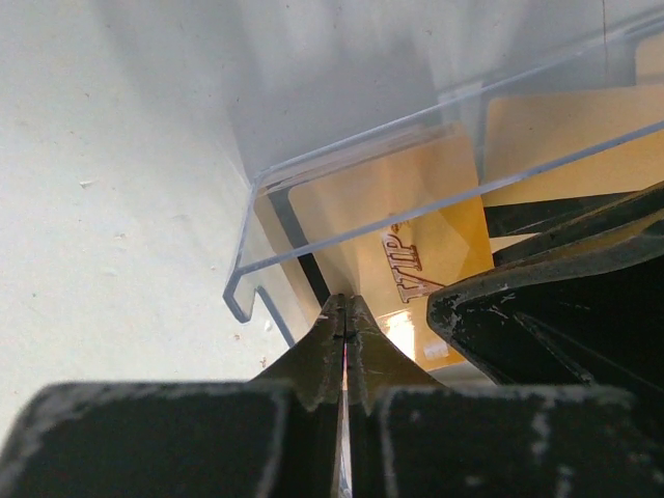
* **range to point x=602, y=336:** 8.4 cm
* **point x=627, y=193-point x=308, y=246 closer to camera:** Point x=308, y=246
* **point x=474, y=331 depth:** 11.6 cm
* **point x=204, y=336 distance from viewpoint:** 17.8 cm
